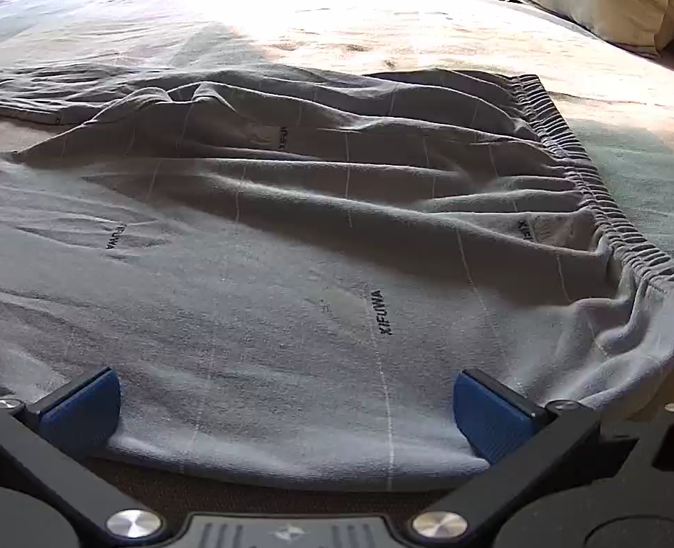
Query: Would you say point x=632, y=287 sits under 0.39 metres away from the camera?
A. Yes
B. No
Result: A
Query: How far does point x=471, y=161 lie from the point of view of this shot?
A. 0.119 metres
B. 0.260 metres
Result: B
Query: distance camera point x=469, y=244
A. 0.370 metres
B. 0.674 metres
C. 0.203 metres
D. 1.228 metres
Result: C
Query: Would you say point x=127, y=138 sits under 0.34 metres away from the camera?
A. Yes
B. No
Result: A
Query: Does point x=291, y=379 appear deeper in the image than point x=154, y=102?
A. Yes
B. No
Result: B
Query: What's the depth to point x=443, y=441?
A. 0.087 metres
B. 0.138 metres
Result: B
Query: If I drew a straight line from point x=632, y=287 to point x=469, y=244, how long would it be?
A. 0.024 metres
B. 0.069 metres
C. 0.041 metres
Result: B
